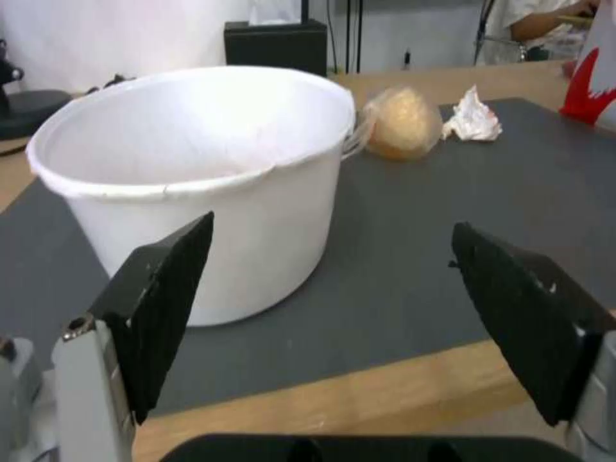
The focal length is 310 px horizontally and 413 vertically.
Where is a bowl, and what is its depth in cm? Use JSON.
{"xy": [192, 186], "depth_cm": 15.1}
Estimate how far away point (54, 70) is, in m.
0.672
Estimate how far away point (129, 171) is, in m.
0.280
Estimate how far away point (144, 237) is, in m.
0.166
